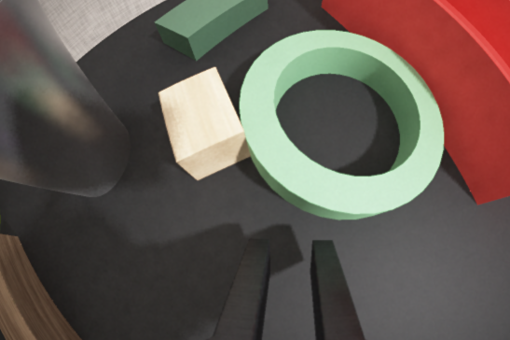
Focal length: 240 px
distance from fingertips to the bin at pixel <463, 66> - 5 inches
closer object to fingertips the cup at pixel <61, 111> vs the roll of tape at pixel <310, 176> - the roll of tape
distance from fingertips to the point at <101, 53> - 9 inches
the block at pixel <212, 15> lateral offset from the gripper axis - left 2 inches
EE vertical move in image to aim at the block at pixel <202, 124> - up
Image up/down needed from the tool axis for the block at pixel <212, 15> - up
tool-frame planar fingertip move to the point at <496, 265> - right 6 inches / down 1 inch
